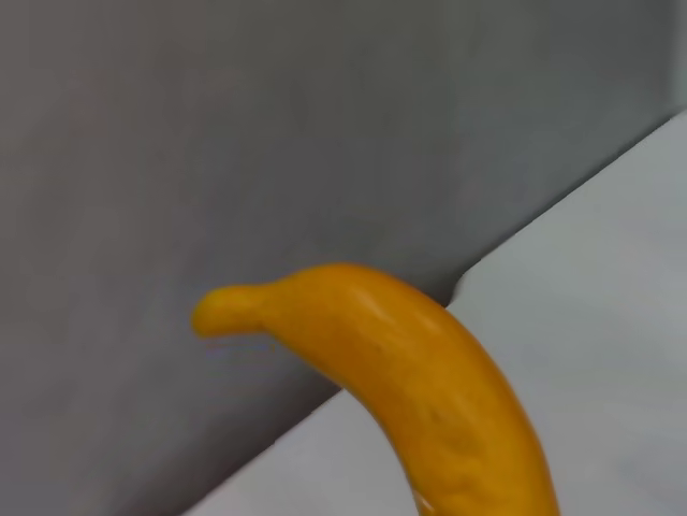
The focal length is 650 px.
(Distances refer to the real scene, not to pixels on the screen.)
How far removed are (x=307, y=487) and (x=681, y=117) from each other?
66.9 cm

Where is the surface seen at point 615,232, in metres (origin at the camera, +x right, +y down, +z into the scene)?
(0.295, -0.030, 0.696)

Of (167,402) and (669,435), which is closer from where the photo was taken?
(669,435)

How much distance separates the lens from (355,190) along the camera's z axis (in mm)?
625

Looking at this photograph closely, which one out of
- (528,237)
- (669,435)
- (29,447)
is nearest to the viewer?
(669,435)

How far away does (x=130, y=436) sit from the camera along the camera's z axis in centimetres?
62.8

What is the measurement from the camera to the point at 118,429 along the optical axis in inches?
24.33

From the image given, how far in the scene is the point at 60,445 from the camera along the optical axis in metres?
0.591

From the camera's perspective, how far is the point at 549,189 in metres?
0.801

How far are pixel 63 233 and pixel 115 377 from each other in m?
0.156

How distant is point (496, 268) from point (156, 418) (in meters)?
0.381

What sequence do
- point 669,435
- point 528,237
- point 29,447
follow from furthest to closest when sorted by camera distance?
point 528,237, point 29,447, point 669,435

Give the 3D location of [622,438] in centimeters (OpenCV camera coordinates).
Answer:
(21.2, 13.1, 48.9)

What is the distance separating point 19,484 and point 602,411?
496 mm

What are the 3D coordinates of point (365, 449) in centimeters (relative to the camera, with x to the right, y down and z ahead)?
(2.6, 16.7, 58.1)

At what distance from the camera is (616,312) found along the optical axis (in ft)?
1.961

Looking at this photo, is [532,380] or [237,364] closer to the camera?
[532,380]

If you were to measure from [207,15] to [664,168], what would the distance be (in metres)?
0.577

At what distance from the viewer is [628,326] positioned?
0.579 m

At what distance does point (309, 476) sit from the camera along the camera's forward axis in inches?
23.15

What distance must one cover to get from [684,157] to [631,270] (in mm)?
232

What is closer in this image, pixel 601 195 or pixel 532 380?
pixel 532 380

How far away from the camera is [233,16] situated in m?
0.466
